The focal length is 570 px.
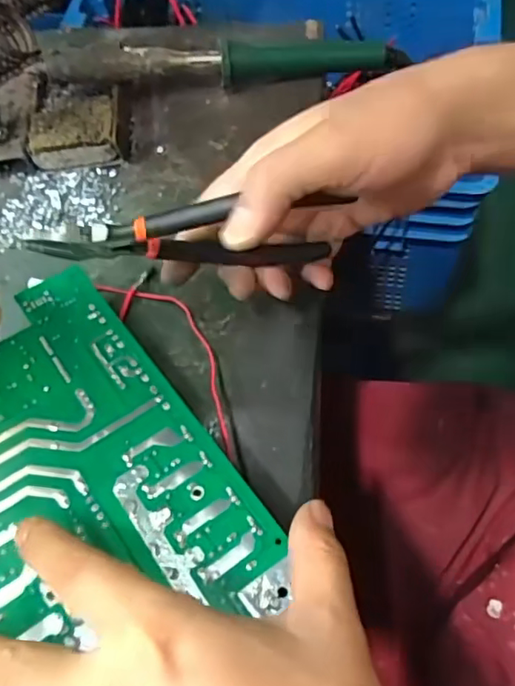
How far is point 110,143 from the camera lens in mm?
414

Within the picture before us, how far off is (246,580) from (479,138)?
230mm

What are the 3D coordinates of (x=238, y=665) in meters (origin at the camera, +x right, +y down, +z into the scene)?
(-0.006, 0.096, 0.164)

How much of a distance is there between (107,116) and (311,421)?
0.882 feet

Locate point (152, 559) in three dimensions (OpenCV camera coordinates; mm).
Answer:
(-44, 93, 241)

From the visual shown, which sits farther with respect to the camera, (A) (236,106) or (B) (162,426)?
(A) (236,106)

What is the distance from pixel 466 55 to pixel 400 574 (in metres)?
0.424

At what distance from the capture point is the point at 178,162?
16.64 inches

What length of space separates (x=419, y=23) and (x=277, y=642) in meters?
0.911

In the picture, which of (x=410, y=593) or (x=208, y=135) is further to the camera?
(x=410, y=593)

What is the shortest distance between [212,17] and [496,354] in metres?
0.822

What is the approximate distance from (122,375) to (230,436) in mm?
67

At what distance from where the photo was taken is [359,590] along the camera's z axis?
1.644ft

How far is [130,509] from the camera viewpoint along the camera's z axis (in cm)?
25.5

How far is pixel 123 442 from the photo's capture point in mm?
279

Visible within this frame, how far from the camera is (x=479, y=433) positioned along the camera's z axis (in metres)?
0.451

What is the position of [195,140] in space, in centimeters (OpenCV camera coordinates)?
(-4.5, -15.0, 43.4)

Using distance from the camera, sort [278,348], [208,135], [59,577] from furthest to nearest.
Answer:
[208,135]
[278,348]
[59,577]

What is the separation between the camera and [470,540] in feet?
1.455

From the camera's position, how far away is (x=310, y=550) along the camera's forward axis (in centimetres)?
21.7

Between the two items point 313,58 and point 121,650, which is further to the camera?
point 313,58

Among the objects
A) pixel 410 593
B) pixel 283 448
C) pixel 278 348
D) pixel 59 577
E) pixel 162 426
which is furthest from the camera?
pixel 410 593

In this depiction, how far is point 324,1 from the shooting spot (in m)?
0.872
